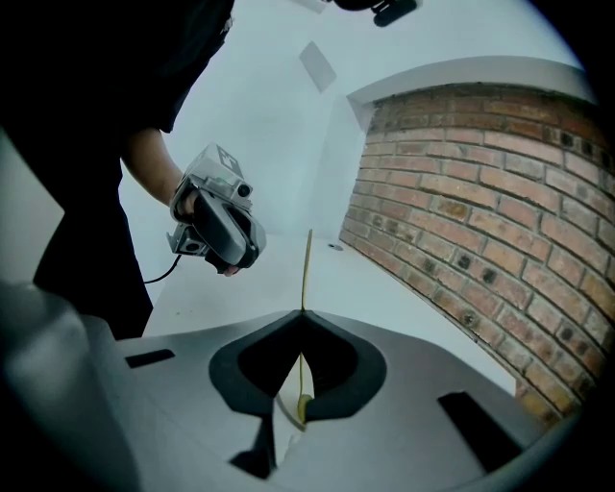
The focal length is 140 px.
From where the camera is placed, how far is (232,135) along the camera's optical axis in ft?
1.55

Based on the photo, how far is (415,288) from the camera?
364 mm

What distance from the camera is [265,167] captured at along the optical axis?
525 millimetres

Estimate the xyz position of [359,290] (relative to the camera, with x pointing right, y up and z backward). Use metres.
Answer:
(0.135, -0.119, -0.331)

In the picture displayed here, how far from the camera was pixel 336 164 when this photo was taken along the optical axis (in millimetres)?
580

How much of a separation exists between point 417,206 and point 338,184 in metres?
0.34

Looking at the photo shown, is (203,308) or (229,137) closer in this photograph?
(203,308)

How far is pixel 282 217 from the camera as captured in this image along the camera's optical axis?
0.61 metres

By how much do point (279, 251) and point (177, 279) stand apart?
284mm

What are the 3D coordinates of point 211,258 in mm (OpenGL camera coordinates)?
(-111, -19, -155)

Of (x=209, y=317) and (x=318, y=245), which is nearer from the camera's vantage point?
(x=209, y=317)

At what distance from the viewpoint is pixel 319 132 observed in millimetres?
514

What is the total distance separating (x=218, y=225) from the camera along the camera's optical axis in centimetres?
11.3

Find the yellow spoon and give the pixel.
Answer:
(307, 268)

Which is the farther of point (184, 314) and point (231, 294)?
point (231, 294)

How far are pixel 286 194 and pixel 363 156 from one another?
15.60 inches

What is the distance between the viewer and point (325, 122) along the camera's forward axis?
0.50 meters

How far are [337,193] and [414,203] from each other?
0.33m
